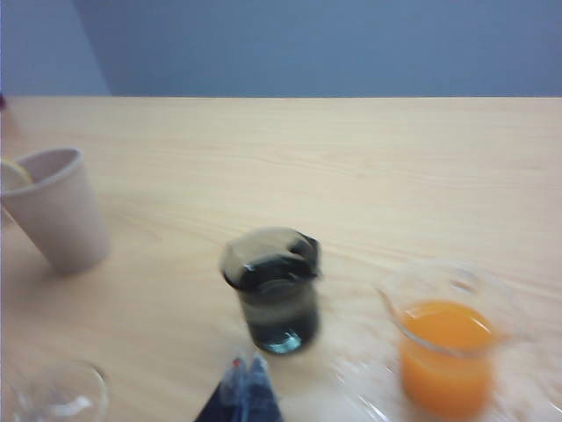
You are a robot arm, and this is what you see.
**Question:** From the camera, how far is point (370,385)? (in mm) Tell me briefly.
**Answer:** Point (370,385) has a depth from the camera of 232mm.

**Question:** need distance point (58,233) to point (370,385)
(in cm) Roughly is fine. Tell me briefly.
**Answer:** The distance of point (58,233) from point (370,385) is about 27cm.

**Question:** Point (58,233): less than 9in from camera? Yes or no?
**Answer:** no

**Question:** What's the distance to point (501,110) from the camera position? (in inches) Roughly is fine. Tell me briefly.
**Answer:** From the viewpoint of this photo, point (501,110) is 20in away.

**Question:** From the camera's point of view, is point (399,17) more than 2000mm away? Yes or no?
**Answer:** no

